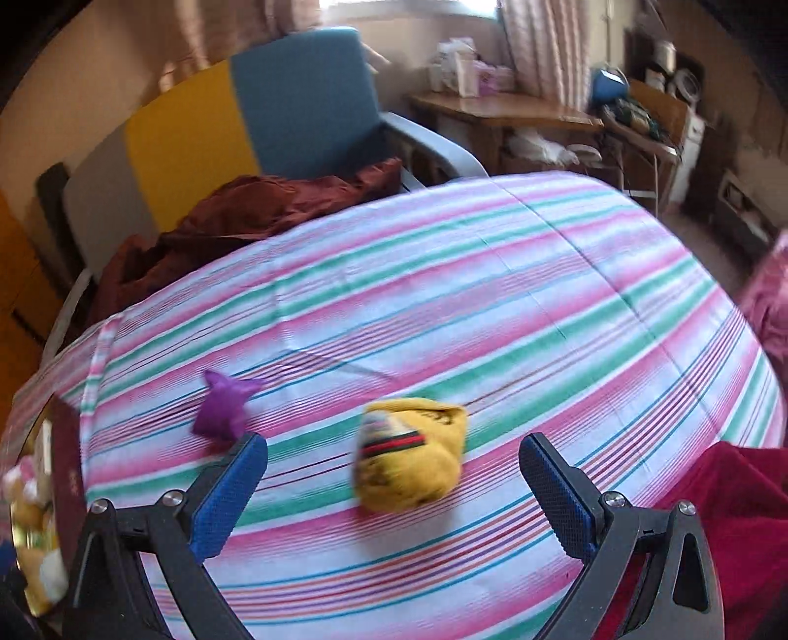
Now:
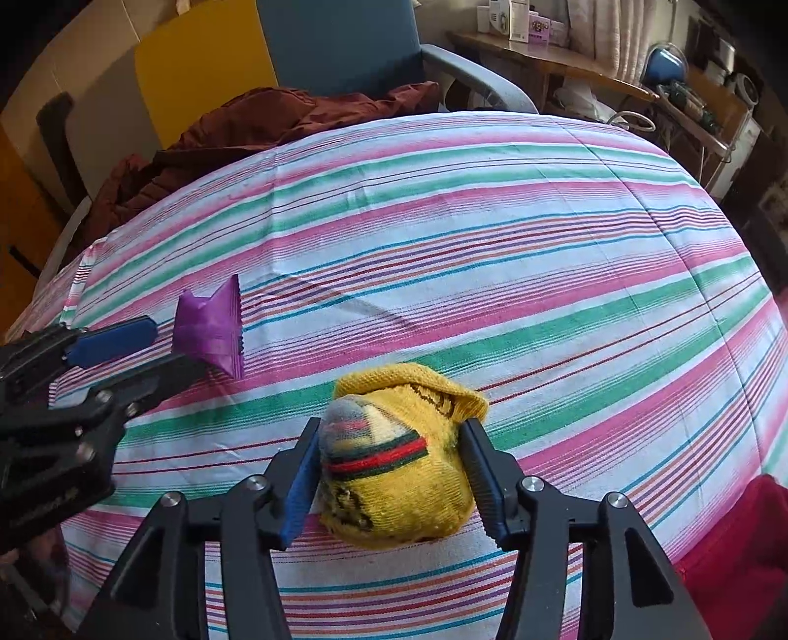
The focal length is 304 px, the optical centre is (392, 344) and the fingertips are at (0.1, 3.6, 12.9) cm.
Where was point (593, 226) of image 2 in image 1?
[527, 279]
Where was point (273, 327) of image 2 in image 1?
[292, 389]
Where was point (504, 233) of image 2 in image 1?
[454, 300]
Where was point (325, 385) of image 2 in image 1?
[335, 425]
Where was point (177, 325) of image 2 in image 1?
[213, 392]
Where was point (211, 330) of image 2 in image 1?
[244, 395]
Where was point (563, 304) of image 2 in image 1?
[500, 347]
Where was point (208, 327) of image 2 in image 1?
[242, 393]
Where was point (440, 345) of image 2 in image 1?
[412, 388]
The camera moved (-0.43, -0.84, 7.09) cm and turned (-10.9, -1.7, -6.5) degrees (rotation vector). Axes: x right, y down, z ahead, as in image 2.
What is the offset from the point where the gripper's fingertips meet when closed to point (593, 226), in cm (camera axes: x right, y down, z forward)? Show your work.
Match in image 1: (527, 279)
Lens distortion: too large to triangulate
Depth by eye ≈ 18.1 cm
Right of the camera ≈ 15.3 cm
Down from the camera ≈ -9.0 cm
From the fingertips = (right, down, depth) − fingertips = (15.3, -9.0, 18.1) − (0.1, 3.6, 12.9) = (15.2, -12.6, 5.2) cm
Between the fingers? no
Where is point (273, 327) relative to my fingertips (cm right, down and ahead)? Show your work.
Match in image 1: (292, 389)
Lens distortion: too large to triangulate
Depth by eye ≈ 17.0 cm
Right of the camera ≈ -7.1 cm
Down from the camera ≈ -1.0 cm
From the fingertips = (right, down, depth) − fingertips = (-7.1, -1.0, 17.0) − (0.1, 3.6, 12.9) = (-7.2, -4.6, 4.1) cm
Between the fingers? no
